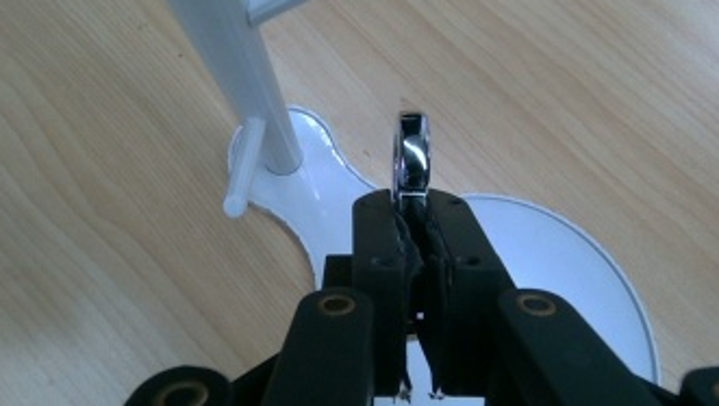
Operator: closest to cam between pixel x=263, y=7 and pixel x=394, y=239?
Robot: In the depth comparison of pixel x=263, y=7 and pixel x=394, y=239, the closer one is pixel x=394, y=239.
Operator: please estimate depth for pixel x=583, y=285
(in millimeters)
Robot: The camera sees pixel x=583, y=285 at a depth of 236 mm.
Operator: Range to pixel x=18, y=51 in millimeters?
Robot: Pixel x=18, y=51 is at a depth of 287 mm.
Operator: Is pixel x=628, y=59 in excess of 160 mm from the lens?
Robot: Yes.
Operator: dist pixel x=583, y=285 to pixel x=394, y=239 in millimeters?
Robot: Measured point to point, pixel x=583, y=285 and pixel x=394, y=239 are 184 mm apart.
